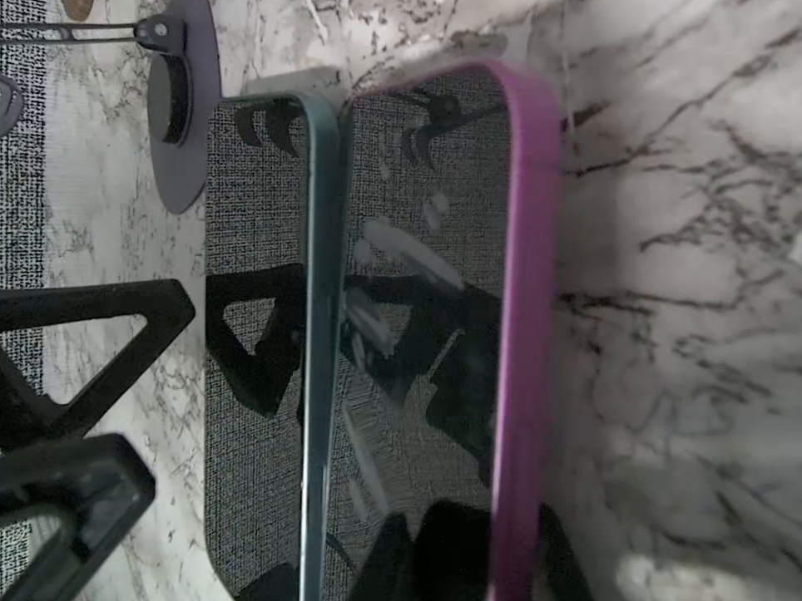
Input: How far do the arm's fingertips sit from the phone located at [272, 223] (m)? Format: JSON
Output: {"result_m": 0.089}
